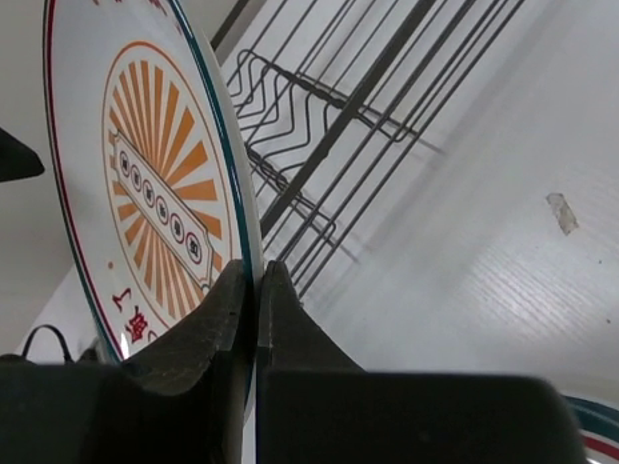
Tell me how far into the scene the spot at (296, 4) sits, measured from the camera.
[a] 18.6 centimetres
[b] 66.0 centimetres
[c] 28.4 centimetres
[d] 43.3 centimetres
[b] 66.0 centimetres

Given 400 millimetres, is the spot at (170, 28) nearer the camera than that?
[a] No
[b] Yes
[b] Yes

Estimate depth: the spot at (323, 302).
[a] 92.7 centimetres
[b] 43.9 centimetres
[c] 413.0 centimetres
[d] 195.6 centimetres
[b] 43.9 centimetres

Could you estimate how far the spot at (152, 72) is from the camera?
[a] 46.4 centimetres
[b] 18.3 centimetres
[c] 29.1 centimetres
[b] 18.3 centimetres

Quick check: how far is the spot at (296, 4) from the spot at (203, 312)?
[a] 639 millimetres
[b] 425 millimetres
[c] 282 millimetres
[a] 639 millimetres

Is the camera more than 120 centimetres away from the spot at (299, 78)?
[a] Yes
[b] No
[b] No

